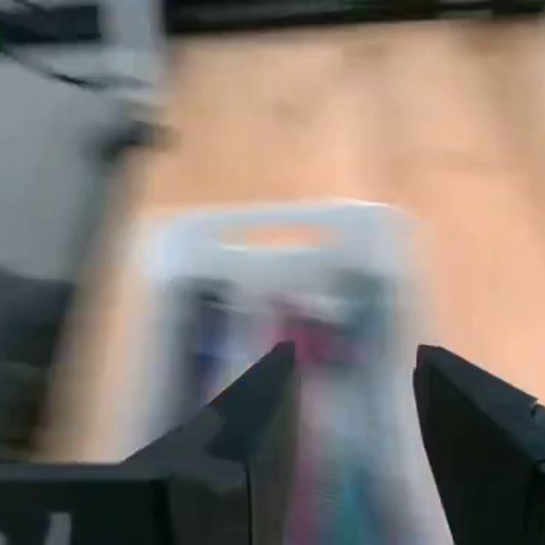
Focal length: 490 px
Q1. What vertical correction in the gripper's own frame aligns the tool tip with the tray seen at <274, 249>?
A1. 0.032 metres down

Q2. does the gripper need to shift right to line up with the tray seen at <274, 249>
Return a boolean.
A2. False

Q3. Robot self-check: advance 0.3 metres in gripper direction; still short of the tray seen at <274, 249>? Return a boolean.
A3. False

